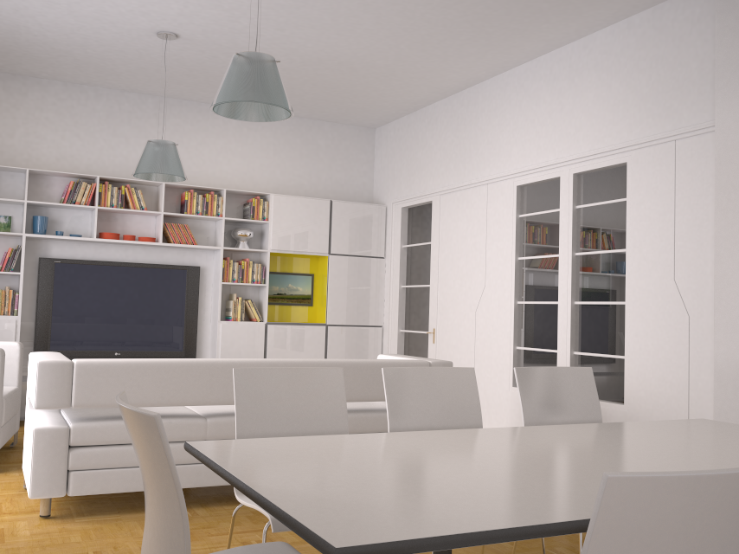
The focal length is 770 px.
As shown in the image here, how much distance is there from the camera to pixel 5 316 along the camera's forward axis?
7.46 m

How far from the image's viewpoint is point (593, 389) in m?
3.78

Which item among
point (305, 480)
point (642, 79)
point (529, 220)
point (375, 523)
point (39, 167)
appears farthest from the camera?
point (39, 167)

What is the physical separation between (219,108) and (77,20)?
2806mm

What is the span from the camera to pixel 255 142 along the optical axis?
9.04m

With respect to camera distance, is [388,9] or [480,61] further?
[480,61]

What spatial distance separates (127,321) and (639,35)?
5.69m

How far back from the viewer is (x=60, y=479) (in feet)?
13.5

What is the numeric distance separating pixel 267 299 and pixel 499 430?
19.5 feet

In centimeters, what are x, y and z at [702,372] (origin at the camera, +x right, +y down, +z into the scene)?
(223, 64, 516)

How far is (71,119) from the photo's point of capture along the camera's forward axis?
812 cm

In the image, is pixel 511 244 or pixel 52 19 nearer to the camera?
pixel 52 19

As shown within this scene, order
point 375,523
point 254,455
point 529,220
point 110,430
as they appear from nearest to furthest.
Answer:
point 375,523 → point 254,455 → point 110,430 → point 529,220

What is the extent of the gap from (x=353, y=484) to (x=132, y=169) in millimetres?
7129

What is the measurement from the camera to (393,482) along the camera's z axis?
200 centimetres

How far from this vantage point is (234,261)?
8554 mm

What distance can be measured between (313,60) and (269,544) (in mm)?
5653

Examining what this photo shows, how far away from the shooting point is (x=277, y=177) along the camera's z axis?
915 centimetres

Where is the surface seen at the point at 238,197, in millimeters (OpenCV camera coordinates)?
(-1513, -914, 8833)

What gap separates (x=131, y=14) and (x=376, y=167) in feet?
13.5

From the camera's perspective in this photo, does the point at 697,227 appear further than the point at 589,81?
No

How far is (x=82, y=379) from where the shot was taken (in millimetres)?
4161

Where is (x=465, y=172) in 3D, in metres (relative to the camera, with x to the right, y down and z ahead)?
(0.99, -1.07, 7.84)
